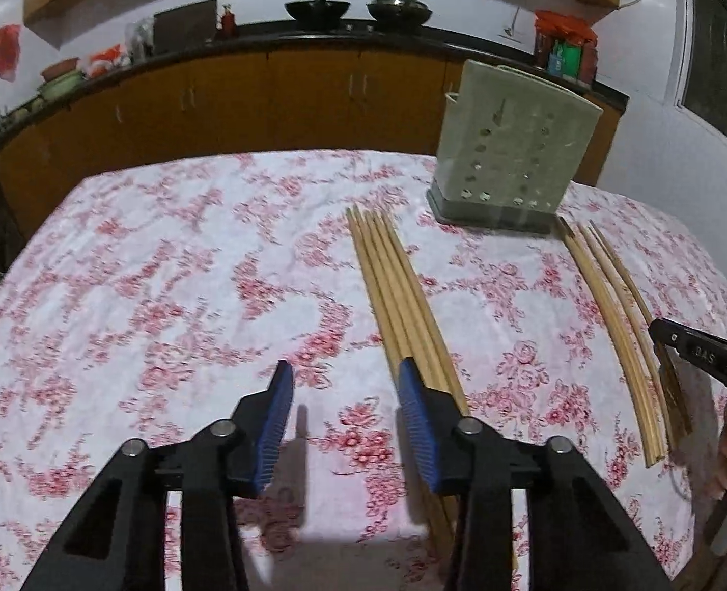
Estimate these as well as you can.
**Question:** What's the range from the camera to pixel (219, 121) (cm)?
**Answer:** Depth: 114.7 cm.

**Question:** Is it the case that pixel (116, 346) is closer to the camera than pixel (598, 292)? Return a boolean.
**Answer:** True

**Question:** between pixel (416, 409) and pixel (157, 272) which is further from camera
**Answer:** It would be pixel (157, 272).

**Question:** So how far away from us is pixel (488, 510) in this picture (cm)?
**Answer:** 5.1 cm or so.

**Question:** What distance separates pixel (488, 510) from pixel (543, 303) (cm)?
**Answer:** Around 19.9 cm.

